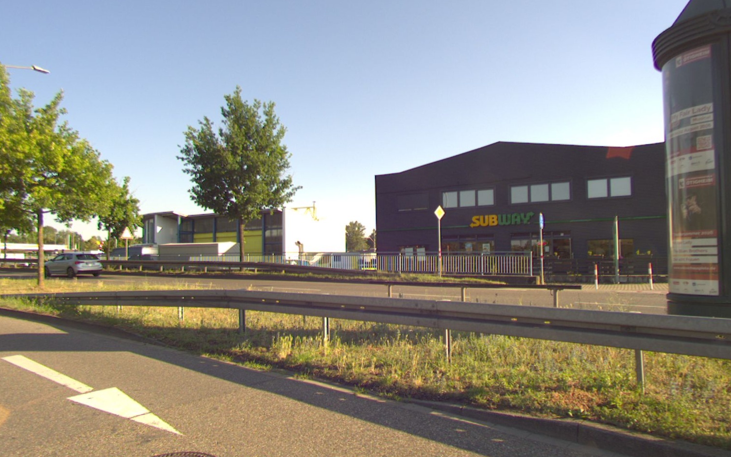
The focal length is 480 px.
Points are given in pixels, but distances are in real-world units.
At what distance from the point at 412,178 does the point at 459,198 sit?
3.65 meters

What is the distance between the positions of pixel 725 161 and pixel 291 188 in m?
22.7

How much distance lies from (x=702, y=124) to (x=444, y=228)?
25.3 metres

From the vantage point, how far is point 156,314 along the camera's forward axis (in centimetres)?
1065

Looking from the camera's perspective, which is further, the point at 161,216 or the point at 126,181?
the point at 161,216

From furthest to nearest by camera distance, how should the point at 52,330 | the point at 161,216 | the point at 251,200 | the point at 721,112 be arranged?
1. the point at 161,216
2. the point at 251,200
3. the point at 52,330
4. the point at 721,112

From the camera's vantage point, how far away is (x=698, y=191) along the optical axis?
6.77m

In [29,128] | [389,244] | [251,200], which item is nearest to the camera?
[29,128]

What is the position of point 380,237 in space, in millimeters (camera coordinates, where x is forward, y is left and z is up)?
(34407, -1054, -616)

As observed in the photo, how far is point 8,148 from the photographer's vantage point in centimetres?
1621

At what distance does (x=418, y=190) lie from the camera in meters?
33.2

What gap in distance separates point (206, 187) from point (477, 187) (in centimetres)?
1660

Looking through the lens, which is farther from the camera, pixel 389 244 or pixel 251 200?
pixel 389 244

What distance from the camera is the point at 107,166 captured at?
19.7m

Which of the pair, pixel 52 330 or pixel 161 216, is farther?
pixel 161 216

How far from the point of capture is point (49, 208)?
54.9 ft

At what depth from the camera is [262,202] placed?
27068 mm

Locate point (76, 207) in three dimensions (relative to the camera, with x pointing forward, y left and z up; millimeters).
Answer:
(17329, 10360, 737)

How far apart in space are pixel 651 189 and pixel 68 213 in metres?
27.8

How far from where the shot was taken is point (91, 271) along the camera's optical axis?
27.2 metres

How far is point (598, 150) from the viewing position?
27980mm

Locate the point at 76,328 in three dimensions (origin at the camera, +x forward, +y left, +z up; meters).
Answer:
(9.57, 5.76, -1.93)

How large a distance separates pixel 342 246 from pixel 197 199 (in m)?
26.9
